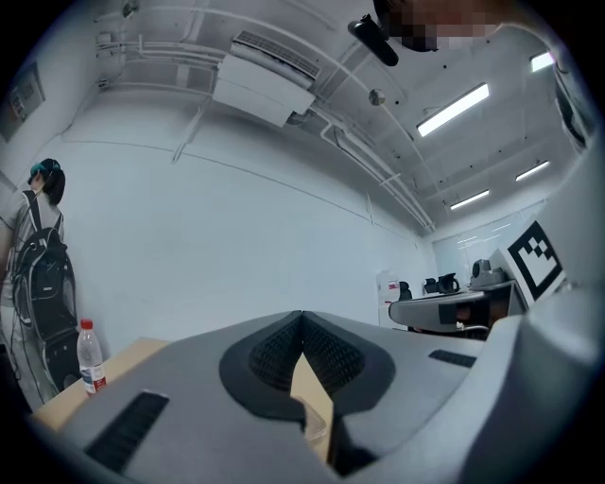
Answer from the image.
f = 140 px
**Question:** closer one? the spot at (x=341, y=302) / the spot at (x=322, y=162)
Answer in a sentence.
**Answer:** Weighing the spot at (x=341, y=302) against the spot at (x=322, y=162) for camera distance, the nearer is the spot at (x=341, y=302).

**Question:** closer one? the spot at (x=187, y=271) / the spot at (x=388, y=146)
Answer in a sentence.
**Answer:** Weighing the spot at (x=187, y=271) against the spot at (x=388, y=146) for camera distance, the nearer is the spot at (x=187, y=271).

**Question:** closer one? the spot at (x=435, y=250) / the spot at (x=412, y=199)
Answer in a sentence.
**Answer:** Weighing the spot at (x=435, y=250) against the spot at (x=412, y=199) for camera distance, the nearer is the spot at (x=412, y=199).

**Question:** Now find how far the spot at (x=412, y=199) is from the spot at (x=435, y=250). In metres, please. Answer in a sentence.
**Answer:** The actual distance between the spot at (x=435, y=250) and the spot at (x=412, y=199) is close to 3.10 meters.

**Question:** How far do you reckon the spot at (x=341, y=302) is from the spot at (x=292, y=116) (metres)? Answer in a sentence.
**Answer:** The estimated distance from the spot at (x=292, y=116) to the spot at (x=341, y=302) is 2.13 meters.

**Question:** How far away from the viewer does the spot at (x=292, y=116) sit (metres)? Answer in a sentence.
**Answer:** Looking through the camera, the spot at (x=292, y=116) is about 1.32 meters away.

